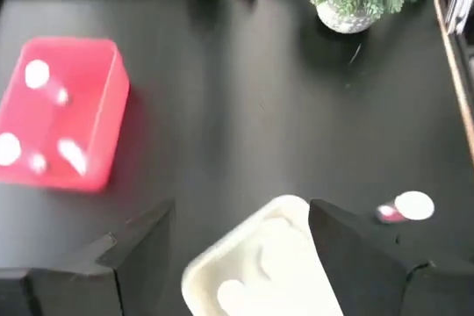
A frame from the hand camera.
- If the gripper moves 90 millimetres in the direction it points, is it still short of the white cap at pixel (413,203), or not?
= yes
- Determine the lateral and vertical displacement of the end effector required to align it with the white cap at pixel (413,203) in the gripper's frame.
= right: 175 millimetres, then down: 74 millimetres
